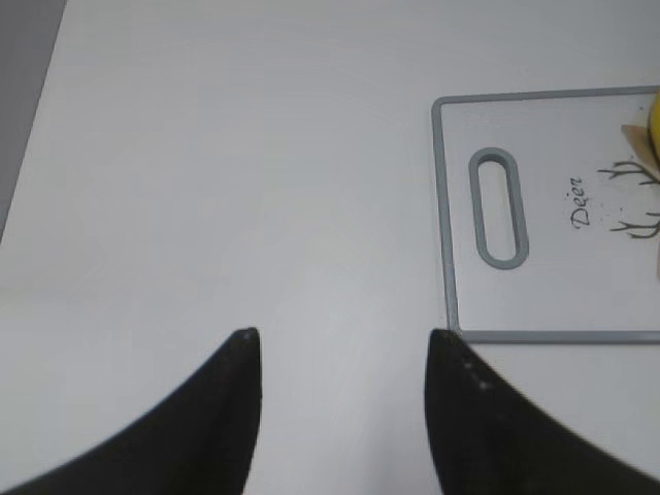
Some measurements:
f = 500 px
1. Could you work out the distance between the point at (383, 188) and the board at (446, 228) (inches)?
Estimated: 2.6 inches.
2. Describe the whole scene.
Two dark, blurry gripper fingers reach in from the bottom over a mostly empty, pale surface. At the right is a light panel with a grey border, an oval outline, handwriting and dark branching shapes, partly cut off by the edge of the photo. A bit of something yellow and something tan also shows at the right edge.
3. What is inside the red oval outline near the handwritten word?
The oval outline is grey, not red, and there is only plain pale surface inside it.
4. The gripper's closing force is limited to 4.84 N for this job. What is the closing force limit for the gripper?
4.84 N
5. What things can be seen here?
A pale surface, a grey-bordered panel with an oval outline, the word "Deer" and antler-like shapes, parts of yellow and tan items, and two dark gripper fingers.
